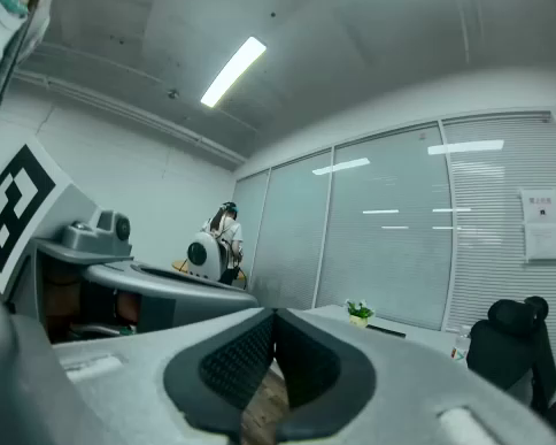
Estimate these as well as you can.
Does point <313, 312> lie beyond 200 centimetres of the camera? Yes or no?

No

What's the distance from my viewpoint to point <418, 168>? Use centimeters. No need to be exact. Write numbers in words.

One hundred eighteen centimetres

how far is point <301, 76> from point <233, 229> in real life
Use centimeters. No need to be exact. Write numbers in words.

Two hundred fifty-five centimetres

Which is nearest the camera out of point <121, 161> and point <192, 124>?

Point <121, 161>

Of point <233, 229> and point <301, 76>, which one is farther from the camera?

Point <301, 76>

Give an estimate of the distance between point <418, 168> and point <192, 124>. Use centimeters. No need to be exact. Write numbers in words.

Three hundred sixty-seven centimetres

Where along the depth axis is point <298, 247>, counting from the camera? Use centimeters. No need to be exact. Write numbers in words.

One hundred ninety-two centimetres

